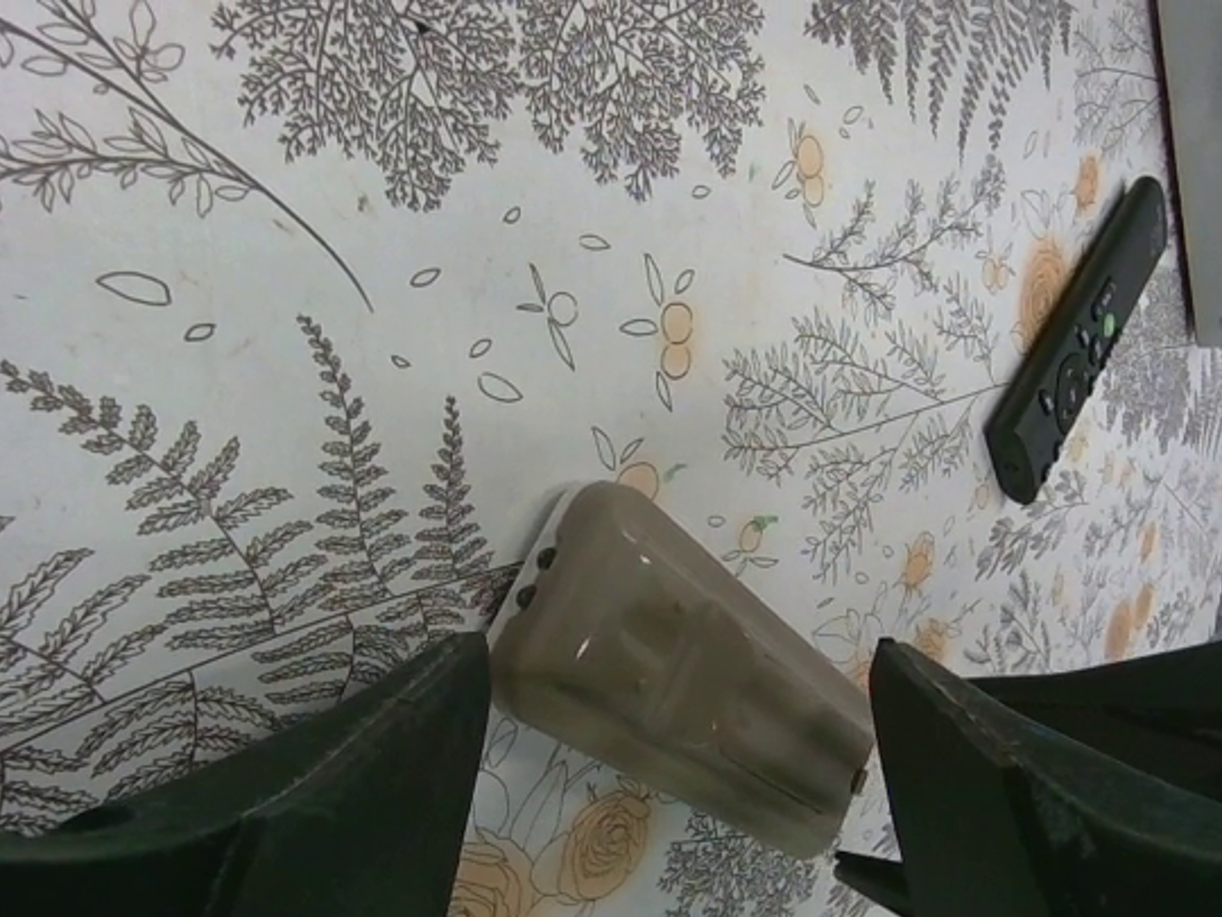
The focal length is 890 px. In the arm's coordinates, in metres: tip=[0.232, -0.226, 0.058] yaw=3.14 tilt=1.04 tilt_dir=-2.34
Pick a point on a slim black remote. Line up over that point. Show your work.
Slim black remote: at (1030, 424)
Where the gripper would land: (599, 636)
Error right in the image ≈ 0.206 m
Error up in the image ≈ 0.029 m
Image right, in the arm's axes = (cos(yaw), sin(yaw)) = (cos(3.14), sin(3.14)) = (-1.000, 0.002)
Image up, in the arm's axes = (-sin(yaw), cos(yaw)) = (-0.002, -1.000)
Move = error right × image right + error up × image up = 0.206 × (-1.000, 0.002) + 0.029 × (-0.002, -1.000) = (-0.206, -0.029) m
Goal = tip + move = (0.232, -0.226) + (-0.206, -0.029) = (0.026, -0.255) m
Distance to move = √((-0.206)² + (-0.029)²) = 0.208 m
Lined up to begin with (within 0.02 m)? 0.208 ≥ 0.02, so no
